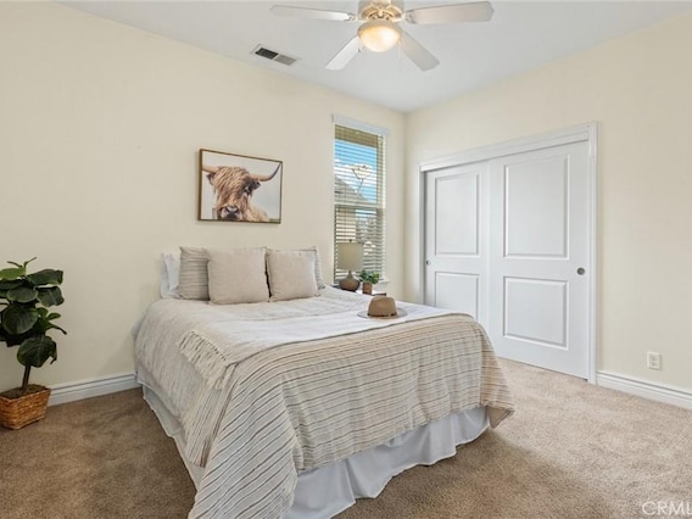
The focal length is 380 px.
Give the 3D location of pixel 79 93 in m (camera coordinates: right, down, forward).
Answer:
(-1.84, -1.15, 2.72)

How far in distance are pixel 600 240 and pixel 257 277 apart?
2685mm

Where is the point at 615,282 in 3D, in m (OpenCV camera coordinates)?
(2.09, 0.17, 2.91)

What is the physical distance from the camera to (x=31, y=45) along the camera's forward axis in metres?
2.57

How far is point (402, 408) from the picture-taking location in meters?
1.69

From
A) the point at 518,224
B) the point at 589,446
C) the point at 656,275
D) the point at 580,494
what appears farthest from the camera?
the point at 518,224

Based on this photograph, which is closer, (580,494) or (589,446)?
(580,494)

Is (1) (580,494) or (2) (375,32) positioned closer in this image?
(1) (580,494)

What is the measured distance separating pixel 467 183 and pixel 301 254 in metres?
2.01

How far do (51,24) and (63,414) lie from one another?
101 inches

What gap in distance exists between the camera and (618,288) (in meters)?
2.89

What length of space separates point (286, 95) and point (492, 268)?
2613mm

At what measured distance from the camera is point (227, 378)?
1.41 metres

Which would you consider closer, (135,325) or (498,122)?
(135,325)

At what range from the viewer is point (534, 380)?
308 cm

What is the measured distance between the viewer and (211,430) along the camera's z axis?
1.36 meters

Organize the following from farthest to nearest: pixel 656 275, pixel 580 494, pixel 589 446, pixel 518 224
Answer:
pixel 518 224
pixel 656 275
pixel 589 446
pixel 580 494

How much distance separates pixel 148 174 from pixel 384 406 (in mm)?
2506

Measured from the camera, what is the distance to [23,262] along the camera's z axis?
8.36 ft

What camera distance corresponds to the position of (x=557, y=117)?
325 centimetres

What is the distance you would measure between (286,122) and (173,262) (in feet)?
5.49

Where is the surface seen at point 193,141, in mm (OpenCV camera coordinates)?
(-1248, -961, 3181)

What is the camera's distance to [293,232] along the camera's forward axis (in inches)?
147
